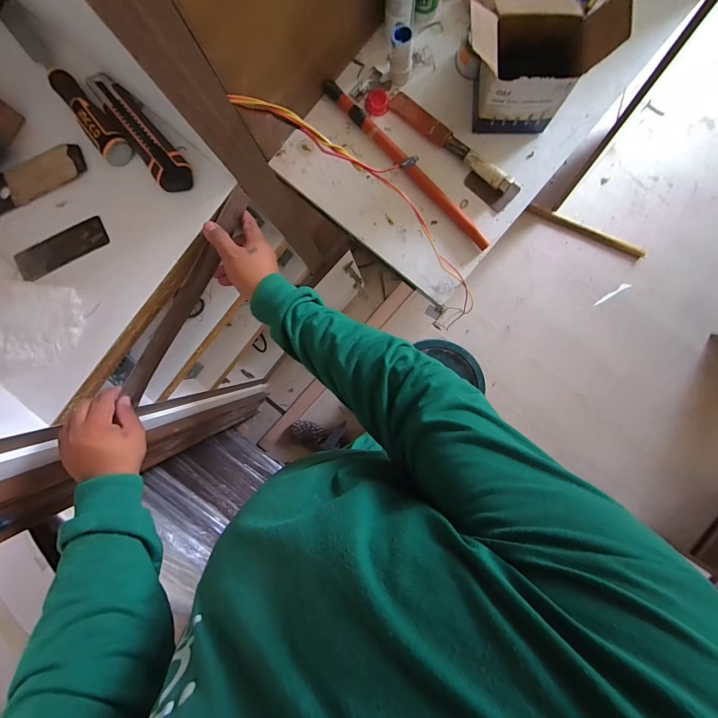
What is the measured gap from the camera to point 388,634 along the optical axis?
0.573 feet

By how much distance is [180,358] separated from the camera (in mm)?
668

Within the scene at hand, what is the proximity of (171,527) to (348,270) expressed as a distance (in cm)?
80.8

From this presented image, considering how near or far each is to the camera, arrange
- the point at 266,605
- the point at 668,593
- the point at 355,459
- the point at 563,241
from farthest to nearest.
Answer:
the point at 563,241, the point at 355,459, the point at 266,605, the point at 668,593

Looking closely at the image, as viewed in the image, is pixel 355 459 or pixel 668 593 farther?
pixel 355 459

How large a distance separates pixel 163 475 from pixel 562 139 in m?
1.065

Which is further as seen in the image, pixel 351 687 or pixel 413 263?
pixel 413 263

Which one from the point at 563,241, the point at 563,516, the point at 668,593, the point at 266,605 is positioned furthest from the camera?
the point at 563,241

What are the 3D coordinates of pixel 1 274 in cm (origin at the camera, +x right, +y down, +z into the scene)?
(-48.2, -11.4, 44.6)

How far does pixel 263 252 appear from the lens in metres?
0.440

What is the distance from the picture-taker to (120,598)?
0.347 meters

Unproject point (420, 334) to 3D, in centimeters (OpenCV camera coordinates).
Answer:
(24.1, -9.7, 130.5)

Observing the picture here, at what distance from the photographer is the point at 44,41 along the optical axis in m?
0.436

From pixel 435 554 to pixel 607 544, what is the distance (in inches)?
3.69

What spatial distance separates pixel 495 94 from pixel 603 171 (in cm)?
110.5

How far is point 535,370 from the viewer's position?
4.331 ft

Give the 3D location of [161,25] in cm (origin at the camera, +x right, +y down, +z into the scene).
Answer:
(-15.0, -25.3, 25.1)

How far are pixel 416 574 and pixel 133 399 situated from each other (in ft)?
1.571

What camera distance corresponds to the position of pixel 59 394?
1.506 feet

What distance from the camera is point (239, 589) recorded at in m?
0.275

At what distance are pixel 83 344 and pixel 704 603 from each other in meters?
0.631

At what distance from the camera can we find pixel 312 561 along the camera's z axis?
0.243 metres

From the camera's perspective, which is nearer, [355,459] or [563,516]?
[563,516]
